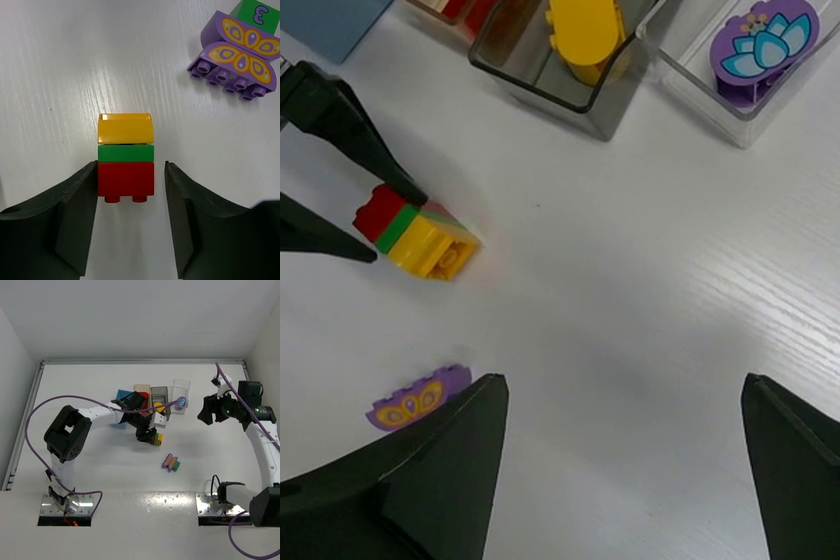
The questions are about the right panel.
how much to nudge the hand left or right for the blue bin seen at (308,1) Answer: left 19.7 centimeters
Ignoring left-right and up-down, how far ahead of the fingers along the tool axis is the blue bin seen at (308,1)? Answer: 28.7 centimeters
